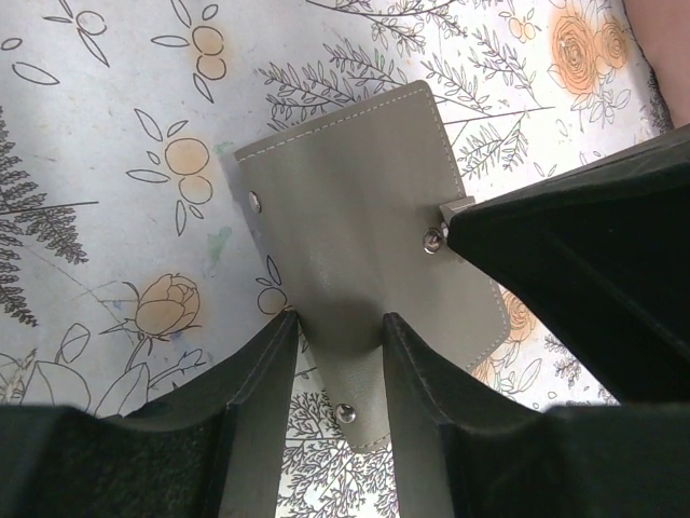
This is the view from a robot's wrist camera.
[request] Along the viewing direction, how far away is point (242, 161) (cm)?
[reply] 13.1 cm
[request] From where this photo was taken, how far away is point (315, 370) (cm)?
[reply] 15.6 cm
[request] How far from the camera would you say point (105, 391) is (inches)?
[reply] 4.8 in
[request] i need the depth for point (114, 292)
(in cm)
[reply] 12.5 cm
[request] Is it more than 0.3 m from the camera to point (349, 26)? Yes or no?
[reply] no
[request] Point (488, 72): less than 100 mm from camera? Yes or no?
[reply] no
